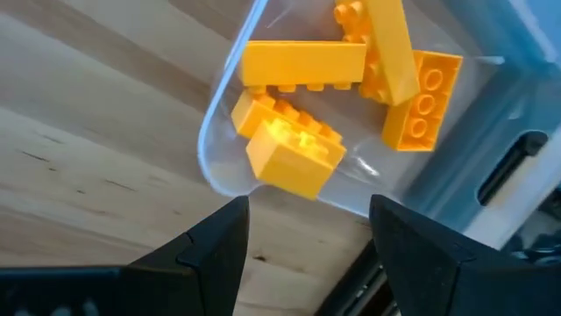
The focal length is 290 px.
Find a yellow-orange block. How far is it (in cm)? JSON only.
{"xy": [287, 154], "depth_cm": 13.5}
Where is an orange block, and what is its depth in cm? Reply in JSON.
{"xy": [258, 109], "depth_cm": 14.4}
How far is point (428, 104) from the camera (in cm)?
18.6
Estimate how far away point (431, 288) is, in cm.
6.8
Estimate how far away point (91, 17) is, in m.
0.137
